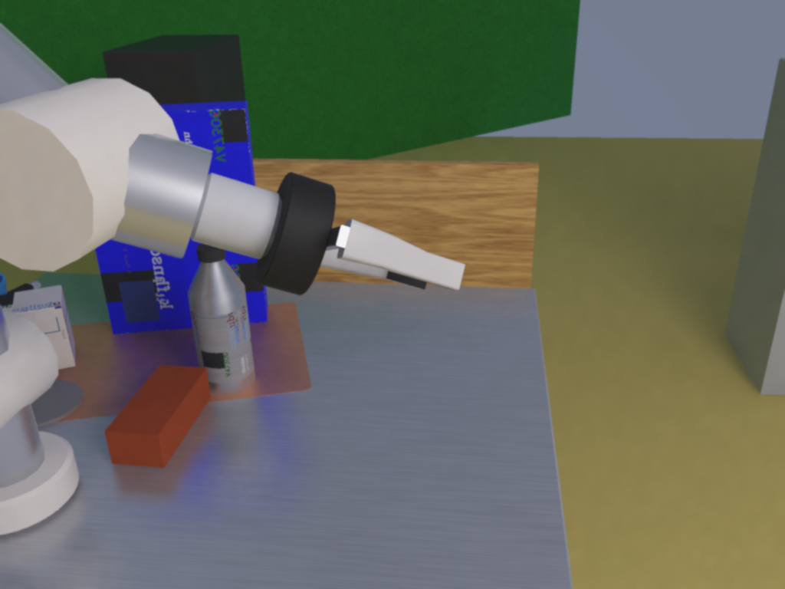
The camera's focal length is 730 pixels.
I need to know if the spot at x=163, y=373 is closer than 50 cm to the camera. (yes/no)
no
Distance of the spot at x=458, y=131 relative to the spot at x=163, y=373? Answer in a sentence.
I'd say 450.6 cm.
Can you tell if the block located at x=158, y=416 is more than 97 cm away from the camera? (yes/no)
no
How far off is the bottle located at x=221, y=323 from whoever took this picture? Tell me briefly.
Depth: 79.4 cm.
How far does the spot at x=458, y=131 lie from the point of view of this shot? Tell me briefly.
508.2 cm from the camera.
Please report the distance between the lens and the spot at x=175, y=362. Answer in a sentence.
The spot at x=175, y=362 sits about 89.9 cm away.
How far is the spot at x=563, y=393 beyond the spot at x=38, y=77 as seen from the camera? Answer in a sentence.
The spot at x=563, y=393 is 180.5 cm farther back.
